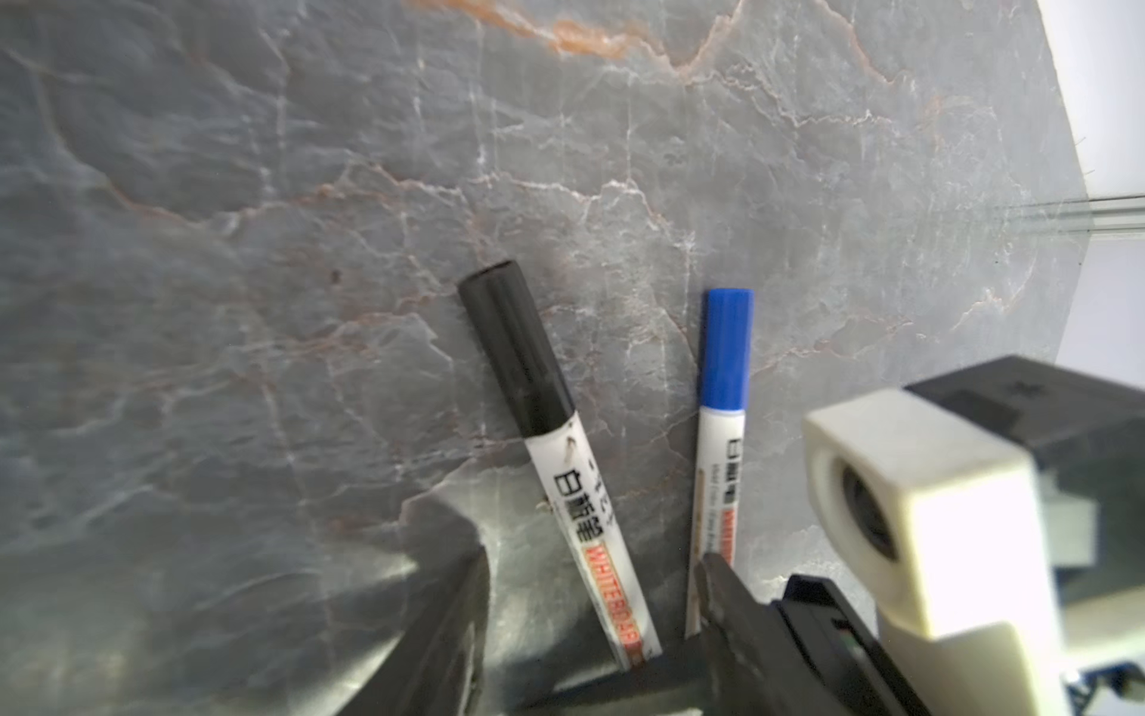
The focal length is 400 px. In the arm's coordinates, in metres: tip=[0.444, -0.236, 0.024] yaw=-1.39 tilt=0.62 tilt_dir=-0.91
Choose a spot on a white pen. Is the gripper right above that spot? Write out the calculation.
White pen: pixel (582, 527)
Spot straight below the gripper: (543, 544)
Offset right in the picture ≈ 0.008 m
Offset up in the picture ≈ 0.007 m
Picture right, in the arm's axes = (cos(yaw), sin(yaw)) = (cos(-1.39), sin(-1.39)) = (0.180, -0.984)
Picture up, in the arm's axes = (-sin(yaw), cos(yaw)) = (0.984, 0.180)
Move = offset right * picture right + offset up * picture up = 0.008 * (0.180, -0.984) + 0.007 * (0.984, 0.180) = (0.008, -0.007) m
Target = tip + move = (0.444, -0.236) + (0.008, -0.007) = (0.452, -0.243) m
Length of the move = sqrt(0.008^2 + (-0.007)^2) = 0.011 m
Lined up (within 0.02 m)? 0.011 < 0.02, so yes
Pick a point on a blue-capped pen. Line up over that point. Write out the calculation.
Blue-capped pen: pixel (719, 458)
Spot straight below the gripper: (543, 544)
Offset right in the picture ≈ 0.055 m
Offset up in the picture ≈ 0.014 m
Picture right, in the arm's axes = (cos(yaw), sin(yaw)) = (cos(-1.39), sin(-1.39)) = (0.180, -0.984)
Picture up, in the arm's axes = (-sin(yaw), cos(yaw)) = (0.984, 0.180)
Move = offset right * picture right + offset up * picture up = 0.055 * (0.180, -0.984) + 0.014 * (0.984, 0.180) = (0.024, -0.052) m
Target = tip + move = (0.444, -0.236) + (0.024, -0.052) = (0.468, -0.288) m
Length of the move = sqrt(0.024^2 + (-0.052)^2) = 0.057 m
Already lined up (within 0.02 m)? 0.057 >= 0.02, so no
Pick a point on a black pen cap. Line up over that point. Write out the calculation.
Black pen cap: pixel (517, 346)
Spot straight below the gripper: (543, 544)
Offset right in the picture ≈ -0.009 m
Offset up in the picture ≈ 0.052 m
Picture right, in the arm's axes = (cos(yaw), sin(yaw)) = (cos(-1.39), sin(-1.39)) = (0.180, -0.984)
Picture up, in the arm's axes = (-sin(yaw), cos(yaw)) = (0.984, 0.180)
Move = offset right * picture right + offset up * picture up = -0.009 * (0.180, -0.984) + 0.052 * (0.984, 0.180) = (0.050, 0.018) m
Target = tip + move = (0.444, -0.236) + (0.050, 0.018) = (0.494, -0.218) m
Length of the move = sqrt(0.050^2 + 0.018^2) = 0.053 m
Already lined up (within 0.02 m)? 0.053 >= 0.02, so no
